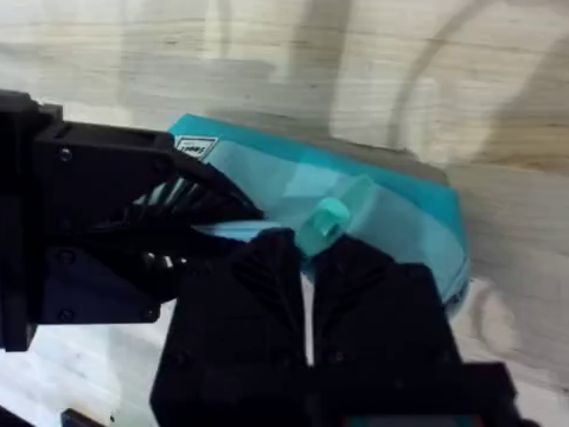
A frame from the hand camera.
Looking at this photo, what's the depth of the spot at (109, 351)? 480 millimeters.
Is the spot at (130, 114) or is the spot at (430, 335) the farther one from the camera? The spot at (130, 114).
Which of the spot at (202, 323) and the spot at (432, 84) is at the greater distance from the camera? The spot at (432, 84).
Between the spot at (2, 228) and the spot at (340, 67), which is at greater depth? The spot at (340, 67).
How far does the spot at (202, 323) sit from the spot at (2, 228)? 99 millimeters.
